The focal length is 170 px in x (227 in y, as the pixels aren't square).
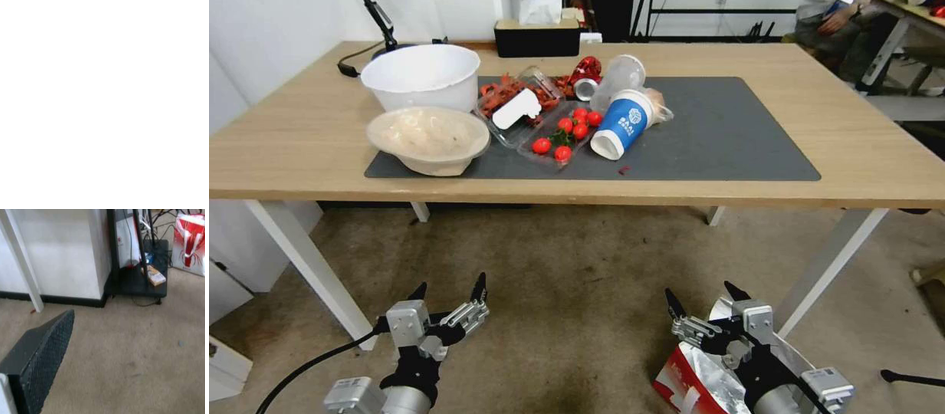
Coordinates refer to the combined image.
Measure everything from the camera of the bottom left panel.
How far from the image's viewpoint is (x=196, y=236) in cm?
107.9

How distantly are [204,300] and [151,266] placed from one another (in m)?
0.399

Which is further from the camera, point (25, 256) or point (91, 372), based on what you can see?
point (25, 256)

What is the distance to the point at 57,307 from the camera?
1209 mm

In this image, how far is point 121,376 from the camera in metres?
0.790

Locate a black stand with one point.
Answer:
(139, 283)

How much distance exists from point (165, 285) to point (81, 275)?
0.528 meters

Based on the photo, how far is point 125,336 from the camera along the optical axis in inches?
37.05

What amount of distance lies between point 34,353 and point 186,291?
118.9cm

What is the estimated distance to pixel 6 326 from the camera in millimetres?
1177

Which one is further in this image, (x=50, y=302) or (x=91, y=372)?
(x=50, y=302)

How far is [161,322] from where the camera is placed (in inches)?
37.79

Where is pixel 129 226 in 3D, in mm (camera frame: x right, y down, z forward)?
(170, -403, 1055)

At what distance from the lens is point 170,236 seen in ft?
5.416

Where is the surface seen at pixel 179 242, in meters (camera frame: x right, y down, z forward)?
(0.565, -0.382, 1.176)

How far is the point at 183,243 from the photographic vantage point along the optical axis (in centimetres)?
115.4

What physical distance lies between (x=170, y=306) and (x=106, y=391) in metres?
0.565

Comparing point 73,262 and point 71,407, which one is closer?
point 71,407
